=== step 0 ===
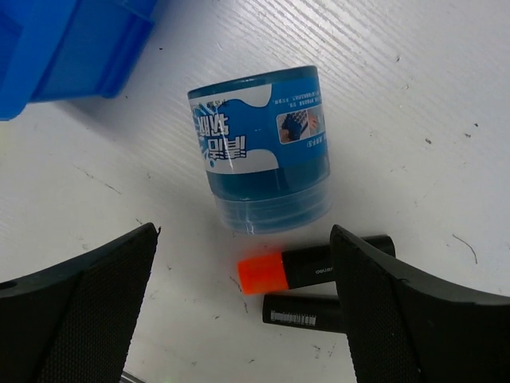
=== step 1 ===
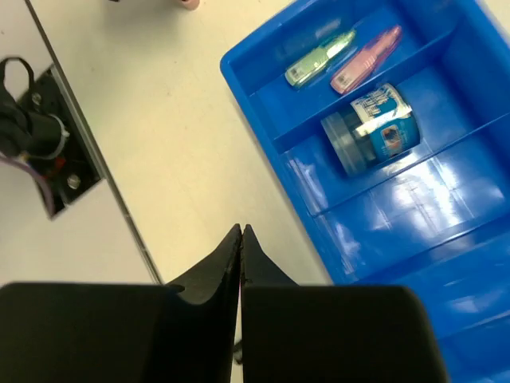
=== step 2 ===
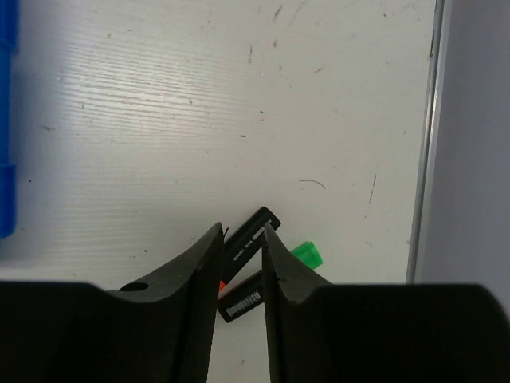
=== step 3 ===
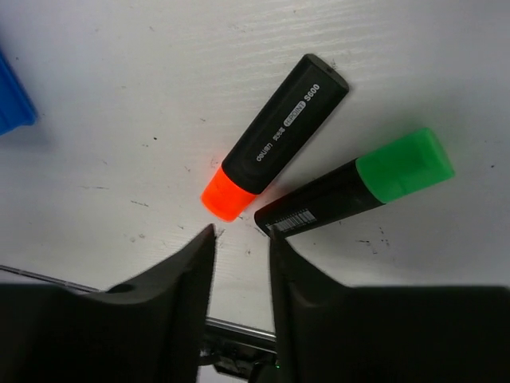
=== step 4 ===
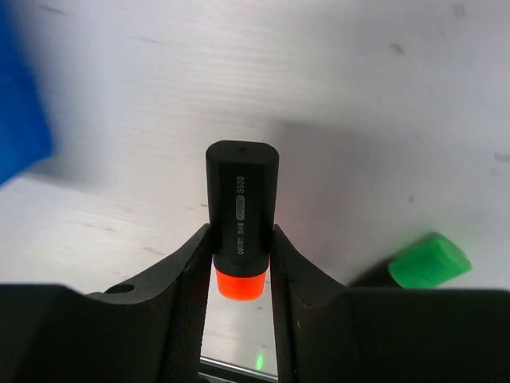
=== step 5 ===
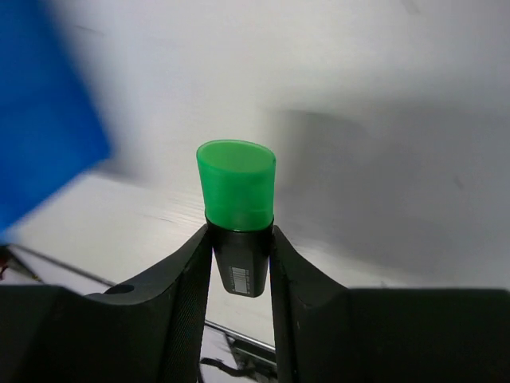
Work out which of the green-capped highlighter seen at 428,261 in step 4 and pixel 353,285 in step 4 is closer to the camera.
green-capped highlighter seen at 428,261 in step 4
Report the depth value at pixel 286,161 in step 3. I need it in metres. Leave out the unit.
0.155
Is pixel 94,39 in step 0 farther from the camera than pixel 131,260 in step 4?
No
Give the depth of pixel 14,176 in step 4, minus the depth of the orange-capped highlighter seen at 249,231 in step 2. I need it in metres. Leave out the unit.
-0.105
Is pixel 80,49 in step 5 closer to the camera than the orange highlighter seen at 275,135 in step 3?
No
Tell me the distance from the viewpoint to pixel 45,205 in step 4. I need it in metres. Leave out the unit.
0.221
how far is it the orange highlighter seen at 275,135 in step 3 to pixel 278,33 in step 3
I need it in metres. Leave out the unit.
0.043
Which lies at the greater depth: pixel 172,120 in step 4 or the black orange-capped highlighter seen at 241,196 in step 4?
pixel 172,120 in step 4
